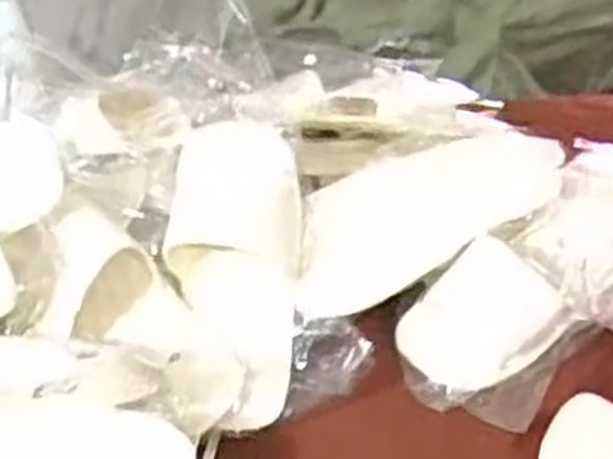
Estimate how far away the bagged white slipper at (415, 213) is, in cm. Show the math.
Edge pixels: (297, 296), (565, 152)
True span across the view ≈ 26.0 cm
Span in the image = sqrt((565 - 297)^2 + (296 - 152)^2) = 304 px
Focal length ≈ 960 px
Distance = focal length * true span / span in the image = 960 * 26.0 / 304 = 82.1 cm
